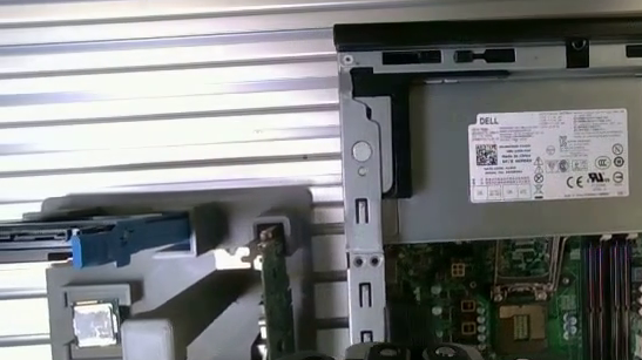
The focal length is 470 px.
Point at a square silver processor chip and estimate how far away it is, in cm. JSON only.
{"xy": [95, 317], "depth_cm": 36.2}
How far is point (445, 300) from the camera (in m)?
0.37
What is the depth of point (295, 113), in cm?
37.5
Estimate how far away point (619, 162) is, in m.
0.22
